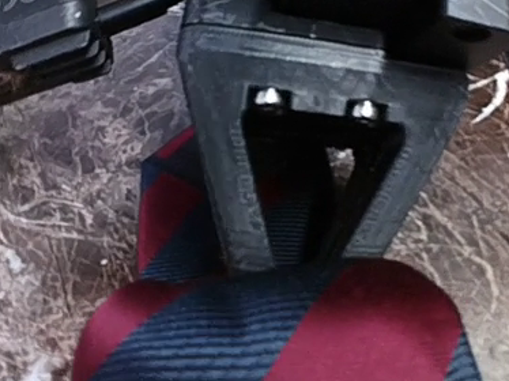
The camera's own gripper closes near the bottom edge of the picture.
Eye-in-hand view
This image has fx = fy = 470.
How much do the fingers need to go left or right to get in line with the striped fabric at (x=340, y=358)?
0.6 cm to the right

